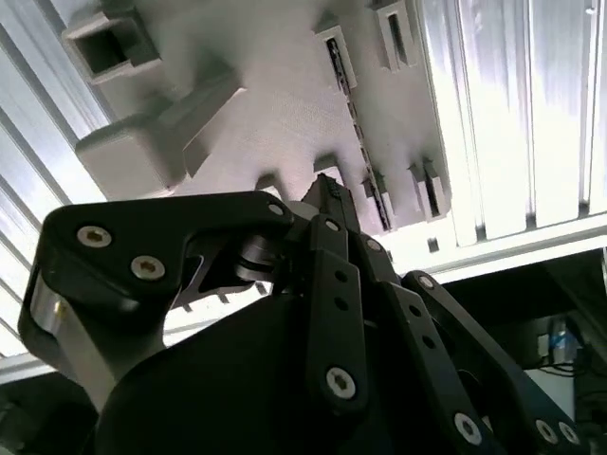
How far off is the spot at (372,241) from whoever took this picture? [m] Tell me briefly.

I'd estimate 0.132 m.

At what distance from the camera does the spot at (538,348) appear? [m] Tell me briefly.

That's 1.092 m.

How far do you reckon the spot at (538,348) is from the spot at (117,284)? [m] Tell me briefly.

roughly 1.304 m

